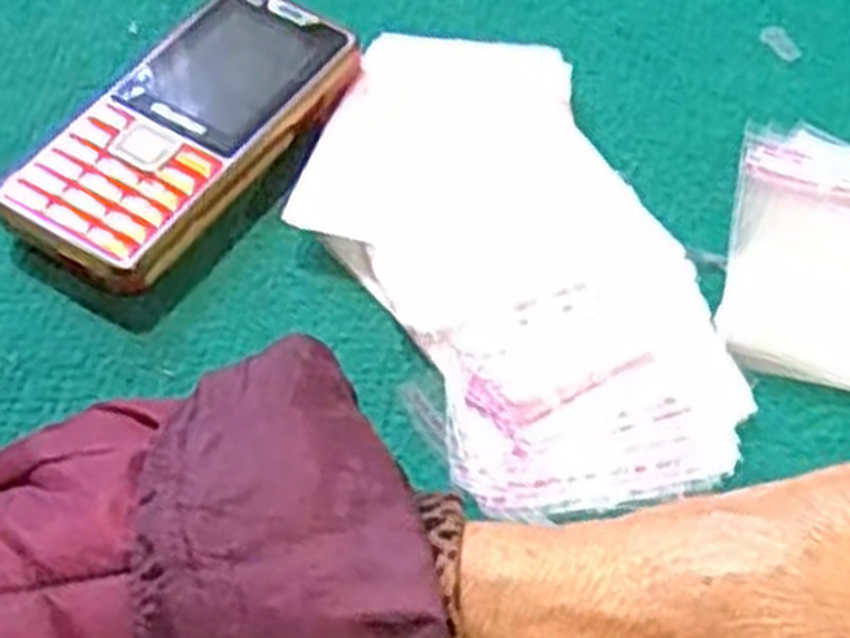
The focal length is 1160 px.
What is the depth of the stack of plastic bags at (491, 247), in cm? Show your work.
Edge pixels: (379, 35), (668, 498)
Actual size: about 17.2 cm
Size in pixels = sqrt((668 - 379)^2 + (498 - 35)^2) = 546 px
Depth = focal length * actual size / size in pixels = 1160 * 17.2 / 546 = 36.5 cm
